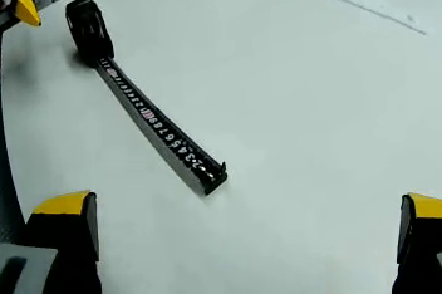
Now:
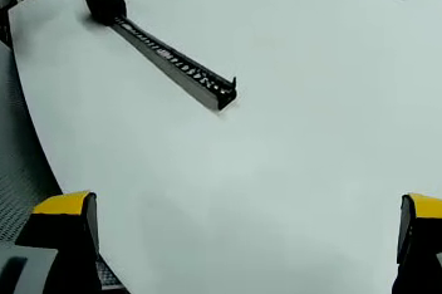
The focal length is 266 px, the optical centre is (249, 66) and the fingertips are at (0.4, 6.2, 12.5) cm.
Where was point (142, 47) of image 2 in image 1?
[124, 100]
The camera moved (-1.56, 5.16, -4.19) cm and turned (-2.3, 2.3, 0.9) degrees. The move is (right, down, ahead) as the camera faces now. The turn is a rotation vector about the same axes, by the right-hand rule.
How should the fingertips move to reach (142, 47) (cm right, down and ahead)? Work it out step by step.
In image 1: (124, 100)
Lens distortion: too large to triangulate
Depth by eye ≈ 30.2 cm
Right of the camera ≈ -12.9 cm
Down from the camera ≈ -2.3 cm
From the fingertips = (right, down, depth) - fingertips = (-12.9, -2.3, 30.2) - (0.4, 6.2, 12.5) = (-13.3, -8.5, 17.7) cm
Between the fingers? no
